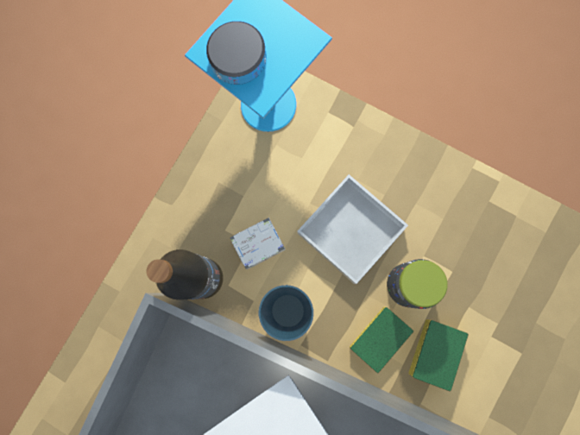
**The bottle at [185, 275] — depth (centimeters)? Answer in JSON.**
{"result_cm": 72.4}

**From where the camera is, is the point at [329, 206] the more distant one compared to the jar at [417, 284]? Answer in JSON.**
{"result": true}

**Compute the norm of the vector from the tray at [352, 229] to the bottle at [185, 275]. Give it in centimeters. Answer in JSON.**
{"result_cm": 35.5}

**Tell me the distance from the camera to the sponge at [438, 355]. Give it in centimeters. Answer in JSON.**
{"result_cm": 87.9}

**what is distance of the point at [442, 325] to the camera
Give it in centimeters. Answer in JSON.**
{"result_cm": 88.7}

